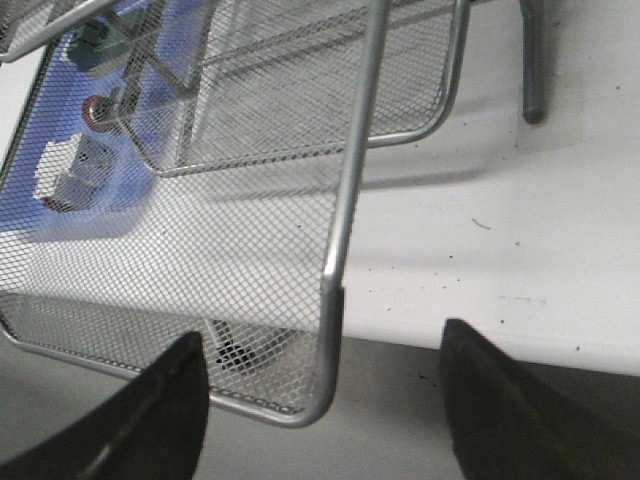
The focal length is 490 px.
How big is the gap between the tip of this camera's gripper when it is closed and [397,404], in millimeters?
942

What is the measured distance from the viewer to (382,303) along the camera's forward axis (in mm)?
264

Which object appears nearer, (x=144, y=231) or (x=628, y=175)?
(x=628, y=175)

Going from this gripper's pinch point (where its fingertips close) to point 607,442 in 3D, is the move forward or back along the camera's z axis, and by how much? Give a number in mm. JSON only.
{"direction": "back", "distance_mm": 51}

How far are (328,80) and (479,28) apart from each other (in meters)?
0.101

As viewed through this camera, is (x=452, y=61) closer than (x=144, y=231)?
Yes

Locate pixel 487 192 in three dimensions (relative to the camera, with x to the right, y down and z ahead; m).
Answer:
(0.086, -0.018, 0.250)

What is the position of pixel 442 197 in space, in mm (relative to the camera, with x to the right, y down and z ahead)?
(67, -17, 264)

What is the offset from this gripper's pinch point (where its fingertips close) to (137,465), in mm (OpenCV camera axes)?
(-30, 4, -42)

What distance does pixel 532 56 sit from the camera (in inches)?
9.76

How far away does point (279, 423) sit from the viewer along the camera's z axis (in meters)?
0.159

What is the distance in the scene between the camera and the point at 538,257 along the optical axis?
225 millimetres

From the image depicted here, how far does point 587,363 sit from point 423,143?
0.457 feet

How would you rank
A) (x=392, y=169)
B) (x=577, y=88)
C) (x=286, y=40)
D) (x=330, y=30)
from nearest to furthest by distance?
1. (x=577, y=88)
2. (x=392, y=169)
3. (x=330, y=30)
4. (x=286, y=40)

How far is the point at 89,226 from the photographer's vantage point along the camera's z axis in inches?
17.52

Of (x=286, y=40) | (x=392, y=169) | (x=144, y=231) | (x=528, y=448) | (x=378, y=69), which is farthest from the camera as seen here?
(x=144, y=231)

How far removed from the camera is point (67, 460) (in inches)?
2.57

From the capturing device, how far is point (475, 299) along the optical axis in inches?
9.27

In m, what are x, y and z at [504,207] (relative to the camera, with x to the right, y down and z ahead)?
(0.092, -0.010, 0.242)

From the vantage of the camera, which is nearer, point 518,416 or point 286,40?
point 518,416

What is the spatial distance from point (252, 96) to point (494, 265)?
0.231m

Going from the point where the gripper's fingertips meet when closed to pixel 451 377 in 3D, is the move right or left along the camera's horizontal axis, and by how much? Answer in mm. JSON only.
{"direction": "right", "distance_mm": 25}

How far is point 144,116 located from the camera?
373mm

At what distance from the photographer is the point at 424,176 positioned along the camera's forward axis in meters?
0.274

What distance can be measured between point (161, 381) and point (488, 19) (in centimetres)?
27.6

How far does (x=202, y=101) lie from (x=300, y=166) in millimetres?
132

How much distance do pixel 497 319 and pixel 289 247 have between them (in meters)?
0.138
